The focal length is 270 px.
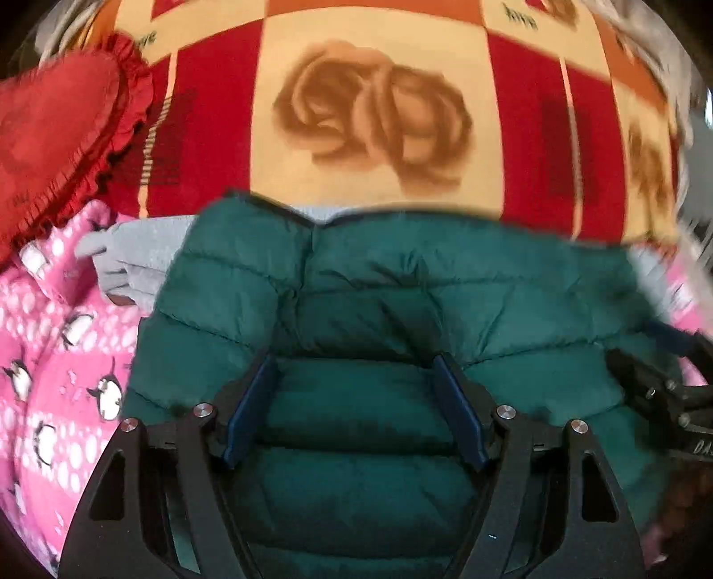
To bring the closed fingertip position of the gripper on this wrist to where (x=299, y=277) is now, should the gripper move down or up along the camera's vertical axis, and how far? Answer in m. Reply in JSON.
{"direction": "up", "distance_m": 0.043}

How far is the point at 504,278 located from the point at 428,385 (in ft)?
0.244

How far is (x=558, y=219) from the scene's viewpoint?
27.2 centimetres

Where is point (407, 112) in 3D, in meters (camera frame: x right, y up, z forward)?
(0.054, 0.180, 0.228)

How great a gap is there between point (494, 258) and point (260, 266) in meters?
0.129

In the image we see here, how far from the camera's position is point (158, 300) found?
0.404ft

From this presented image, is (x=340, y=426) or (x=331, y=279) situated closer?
(x=340, y=426)

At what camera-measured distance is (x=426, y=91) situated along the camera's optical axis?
0.220m

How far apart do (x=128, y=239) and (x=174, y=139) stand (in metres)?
0.136

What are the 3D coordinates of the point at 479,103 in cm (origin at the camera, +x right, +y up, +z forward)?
(13.7, 20.6, 22.4)

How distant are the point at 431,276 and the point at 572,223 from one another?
0.302 m

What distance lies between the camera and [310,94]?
0.717ft

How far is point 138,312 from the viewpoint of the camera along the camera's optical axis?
20.8 centimetres

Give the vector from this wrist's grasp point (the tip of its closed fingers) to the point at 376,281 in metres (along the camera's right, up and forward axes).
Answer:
(0.012, 0.040, 0.009)

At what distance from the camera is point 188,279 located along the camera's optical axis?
13.0cm

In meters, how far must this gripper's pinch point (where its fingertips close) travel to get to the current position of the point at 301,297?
0.043

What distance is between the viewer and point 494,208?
264 mm

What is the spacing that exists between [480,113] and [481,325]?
0.246 meters

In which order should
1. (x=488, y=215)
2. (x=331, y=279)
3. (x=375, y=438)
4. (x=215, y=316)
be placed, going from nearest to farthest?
1. (x=375, y=438)
2. (x=215, y=316)
3. (x=331, y=279)
4. (x=488, y=215)

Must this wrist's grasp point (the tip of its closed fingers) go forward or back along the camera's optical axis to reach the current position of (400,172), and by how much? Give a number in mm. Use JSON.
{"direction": "forward", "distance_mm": 118}

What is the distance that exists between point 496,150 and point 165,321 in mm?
331

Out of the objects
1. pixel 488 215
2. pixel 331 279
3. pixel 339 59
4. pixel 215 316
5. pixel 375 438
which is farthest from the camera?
pixel 488 215

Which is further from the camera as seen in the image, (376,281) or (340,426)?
(376,281)

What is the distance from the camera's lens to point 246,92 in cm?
21.6

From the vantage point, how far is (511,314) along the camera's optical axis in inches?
4.95

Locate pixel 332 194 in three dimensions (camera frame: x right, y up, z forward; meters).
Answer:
(-0.020, 0.094, 0.253)

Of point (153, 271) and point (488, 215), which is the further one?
point (488, 215)
